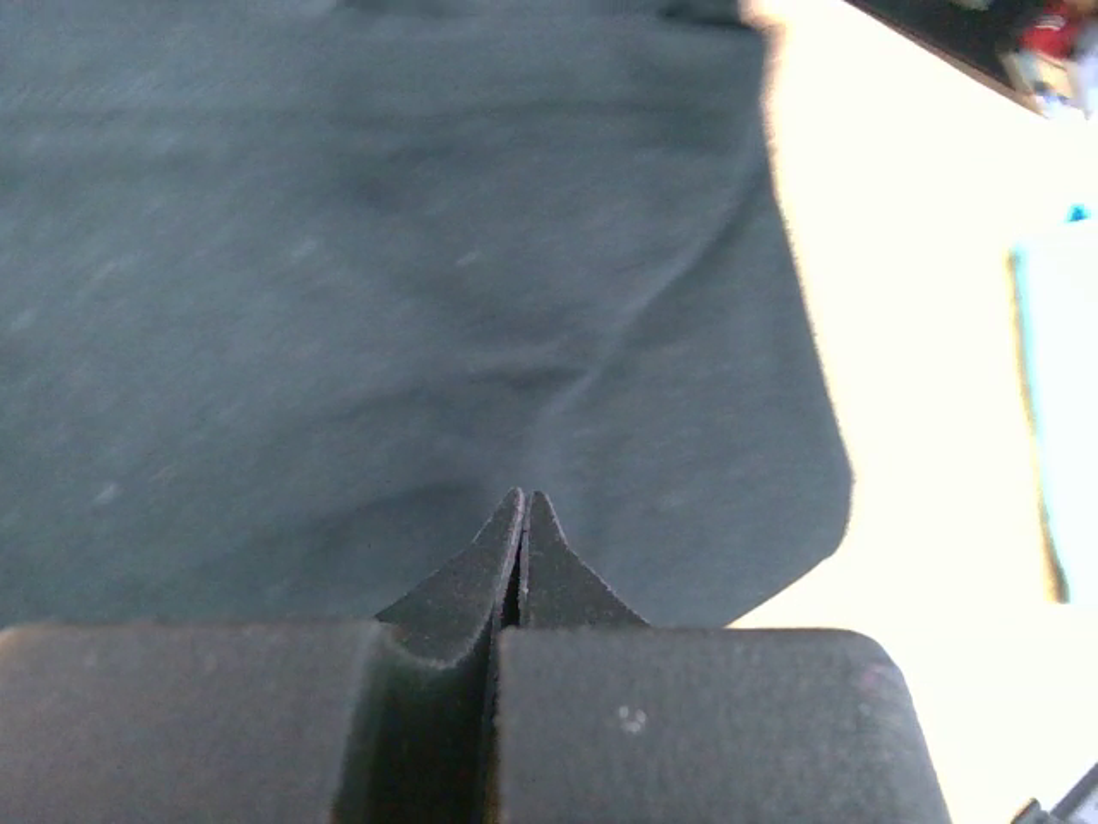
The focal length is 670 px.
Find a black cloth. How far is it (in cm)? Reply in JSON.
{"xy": [355, 270], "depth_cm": 17.4}
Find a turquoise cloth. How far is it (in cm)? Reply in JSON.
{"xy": [1057, 258], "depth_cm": 30.5}
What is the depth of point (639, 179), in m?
0.209
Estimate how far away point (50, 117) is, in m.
0.142
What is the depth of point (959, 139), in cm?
27.6
